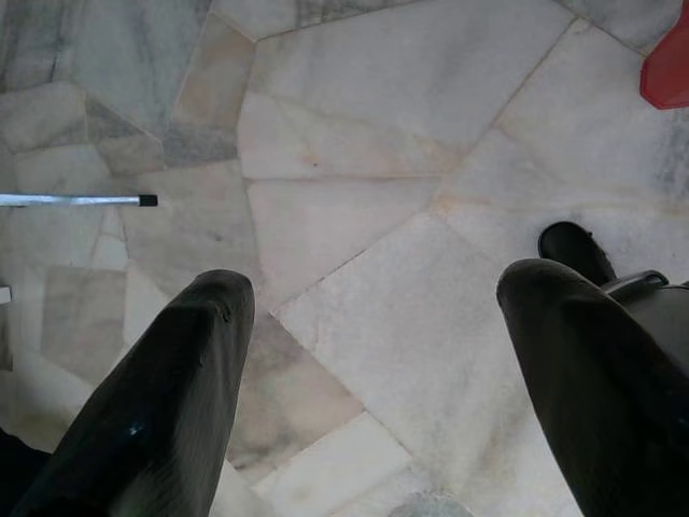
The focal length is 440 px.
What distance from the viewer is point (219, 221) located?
2.555ft

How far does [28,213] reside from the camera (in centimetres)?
96.8

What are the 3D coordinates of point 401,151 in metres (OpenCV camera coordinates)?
(0.076, -0.162, 0.652)

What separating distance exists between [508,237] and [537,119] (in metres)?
0.165

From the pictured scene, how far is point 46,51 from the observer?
891mm

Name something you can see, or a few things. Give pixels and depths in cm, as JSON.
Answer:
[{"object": "pale marble floor", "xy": [355, 215], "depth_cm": 68.5}]

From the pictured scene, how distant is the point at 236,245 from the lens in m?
0.771

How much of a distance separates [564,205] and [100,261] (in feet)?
2.866

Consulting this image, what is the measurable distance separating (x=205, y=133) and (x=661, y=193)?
0.703 m

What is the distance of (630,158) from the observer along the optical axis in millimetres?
561

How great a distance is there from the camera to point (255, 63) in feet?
2.351

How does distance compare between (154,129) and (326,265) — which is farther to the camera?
(154,129)

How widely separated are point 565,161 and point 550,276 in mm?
572

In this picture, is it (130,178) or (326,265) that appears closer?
(326,265)

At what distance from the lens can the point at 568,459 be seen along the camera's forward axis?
7.6 cm

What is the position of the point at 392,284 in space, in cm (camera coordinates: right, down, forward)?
(6.5, 3.9, 67.7)

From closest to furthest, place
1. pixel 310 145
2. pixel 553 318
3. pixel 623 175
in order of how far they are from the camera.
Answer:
pixel 553 318 < pixel 623 175 < pixel 310 145

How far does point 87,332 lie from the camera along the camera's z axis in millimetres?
944
